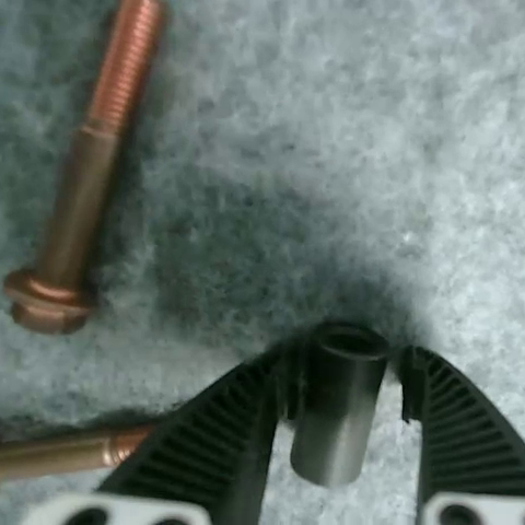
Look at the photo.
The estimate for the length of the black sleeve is 4 cm.
